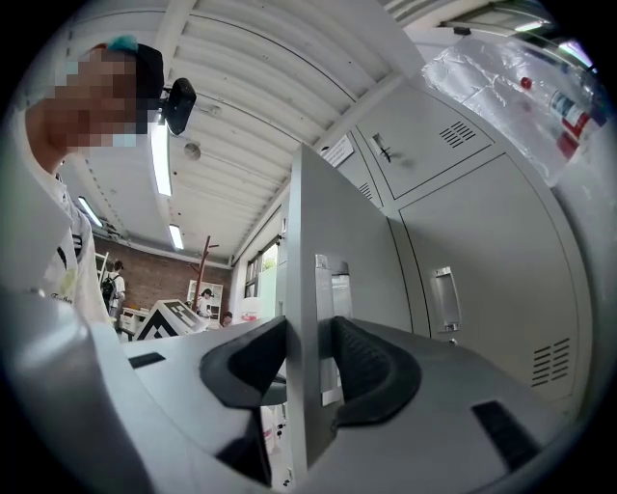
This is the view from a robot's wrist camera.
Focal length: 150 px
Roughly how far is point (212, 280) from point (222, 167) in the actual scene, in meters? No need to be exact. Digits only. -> 3.8
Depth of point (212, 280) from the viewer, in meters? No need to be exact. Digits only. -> 4.1
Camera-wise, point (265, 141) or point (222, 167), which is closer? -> point (265, 141)
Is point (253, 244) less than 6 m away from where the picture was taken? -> Yes
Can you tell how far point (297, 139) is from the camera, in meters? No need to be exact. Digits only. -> 1.5
